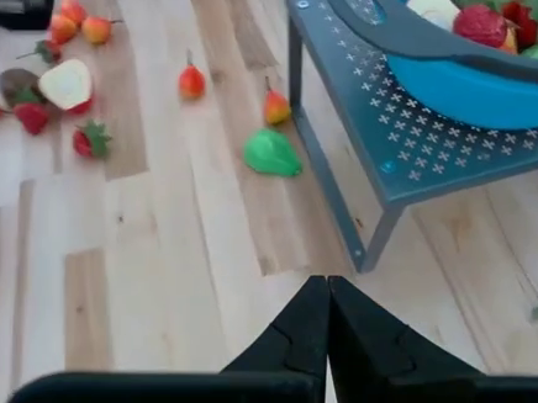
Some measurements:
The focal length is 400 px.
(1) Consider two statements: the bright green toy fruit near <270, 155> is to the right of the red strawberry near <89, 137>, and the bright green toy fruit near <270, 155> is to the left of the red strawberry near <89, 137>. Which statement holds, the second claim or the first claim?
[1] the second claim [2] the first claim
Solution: [2]
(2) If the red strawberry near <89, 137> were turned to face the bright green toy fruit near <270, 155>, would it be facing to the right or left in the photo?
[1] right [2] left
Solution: [1]
